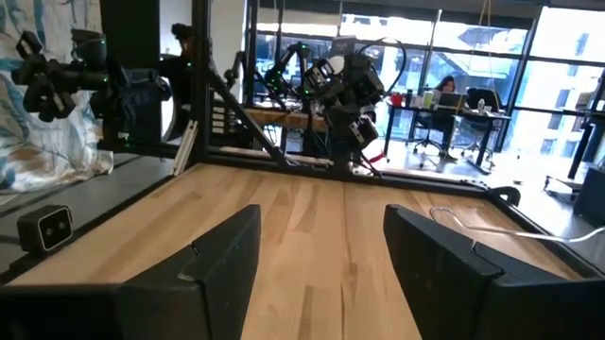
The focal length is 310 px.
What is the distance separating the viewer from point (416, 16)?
179.35 inches

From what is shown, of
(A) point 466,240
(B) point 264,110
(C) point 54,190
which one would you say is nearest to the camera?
(A) point 466,240

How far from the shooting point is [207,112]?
75.8 cm

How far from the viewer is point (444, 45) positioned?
4.547 metres

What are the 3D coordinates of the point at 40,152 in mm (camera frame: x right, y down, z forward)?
(-2354, -165, 2735)

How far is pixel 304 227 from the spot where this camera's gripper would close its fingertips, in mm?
424

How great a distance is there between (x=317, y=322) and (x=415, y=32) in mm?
5116

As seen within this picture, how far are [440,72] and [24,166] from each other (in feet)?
16.848

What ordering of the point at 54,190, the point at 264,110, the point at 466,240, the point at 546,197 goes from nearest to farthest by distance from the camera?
the point at 466,240 < the point at 264,110 < the point at 54,190 < the point at 546,197

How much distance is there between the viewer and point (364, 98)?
0.597m

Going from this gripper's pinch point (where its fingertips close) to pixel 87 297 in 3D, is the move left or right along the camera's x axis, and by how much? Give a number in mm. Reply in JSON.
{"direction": "left", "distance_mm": 34}

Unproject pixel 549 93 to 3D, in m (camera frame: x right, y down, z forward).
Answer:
(3.540, -1.100, 4.346)

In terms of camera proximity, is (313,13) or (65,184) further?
(313,13)

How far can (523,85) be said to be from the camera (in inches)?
174.25

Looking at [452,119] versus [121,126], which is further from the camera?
[452,119]

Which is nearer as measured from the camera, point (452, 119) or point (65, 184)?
point (65, 184)

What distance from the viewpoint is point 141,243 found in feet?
1.412

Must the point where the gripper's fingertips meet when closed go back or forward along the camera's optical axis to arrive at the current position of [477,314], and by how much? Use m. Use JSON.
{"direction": "back", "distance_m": 0.047}

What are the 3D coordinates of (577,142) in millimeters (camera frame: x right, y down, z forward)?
(3869, -404, 4277)

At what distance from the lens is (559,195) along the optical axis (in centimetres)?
383.1

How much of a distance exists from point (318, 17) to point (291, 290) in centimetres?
486.1

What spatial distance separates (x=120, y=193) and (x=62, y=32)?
293.8 centimetres

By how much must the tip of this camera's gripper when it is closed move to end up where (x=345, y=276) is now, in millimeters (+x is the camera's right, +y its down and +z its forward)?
(47, 121, 297)

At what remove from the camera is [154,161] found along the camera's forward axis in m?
0.809

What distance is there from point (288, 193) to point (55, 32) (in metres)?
3.034

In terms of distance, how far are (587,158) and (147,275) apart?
5535 mm

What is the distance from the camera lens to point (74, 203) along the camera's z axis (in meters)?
0.520
